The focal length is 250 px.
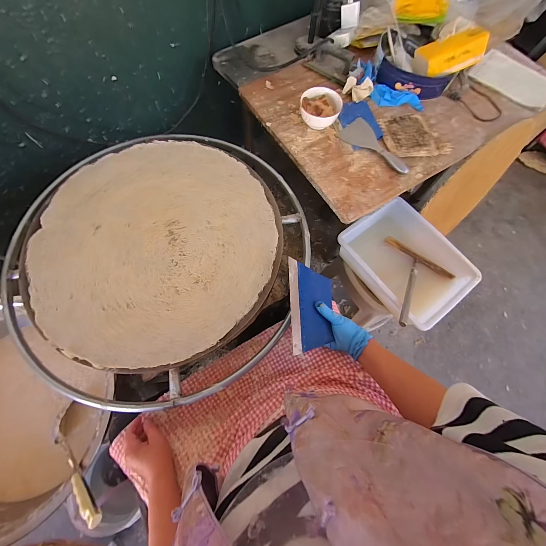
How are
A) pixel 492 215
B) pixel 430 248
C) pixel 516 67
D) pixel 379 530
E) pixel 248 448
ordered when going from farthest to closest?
1. pixel 492 215
2. pixel 516 67
3. pixel 430 248
4. pixel 248 448
5. pixel 379 530

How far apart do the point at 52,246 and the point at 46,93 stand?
49.5 cm

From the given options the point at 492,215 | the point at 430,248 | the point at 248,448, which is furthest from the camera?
the point at 492,215

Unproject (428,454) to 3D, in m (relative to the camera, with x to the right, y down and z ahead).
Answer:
(0.120, 0.140, 0.196)

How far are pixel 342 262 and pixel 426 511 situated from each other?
0.755m

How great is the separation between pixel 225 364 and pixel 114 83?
946mm

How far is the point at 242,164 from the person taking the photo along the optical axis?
0.666m

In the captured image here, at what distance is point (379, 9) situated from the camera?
32.02 inches

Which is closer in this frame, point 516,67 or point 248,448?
point 248,448

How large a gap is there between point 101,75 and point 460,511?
1172mm

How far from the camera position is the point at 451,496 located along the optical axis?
17.1cm

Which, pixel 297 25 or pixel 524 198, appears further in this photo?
pixel 524 198

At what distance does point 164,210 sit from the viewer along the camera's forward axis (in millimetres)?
619

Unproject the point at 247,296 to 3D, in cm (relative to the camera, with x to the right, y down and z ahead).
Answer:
(-5.6, 5.0, 54.8)

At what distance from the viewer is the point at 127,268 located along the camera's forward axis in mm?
564

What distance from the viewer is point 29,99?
710mm

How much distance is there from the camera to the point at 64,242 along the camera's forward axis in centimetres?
57.7

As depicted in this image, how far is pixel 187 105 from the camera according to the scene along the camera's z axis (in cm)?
103.7

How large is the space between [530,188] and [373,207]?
1384mm

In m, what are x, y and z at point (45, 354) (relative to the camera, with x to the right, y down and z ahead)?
(-0.665, 0.239, 0.743)

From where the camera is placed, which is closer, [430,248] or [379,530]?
[379,530]

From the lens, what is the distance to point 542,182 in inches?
56.63

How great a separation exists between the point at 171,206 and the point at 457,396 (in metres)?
0.641
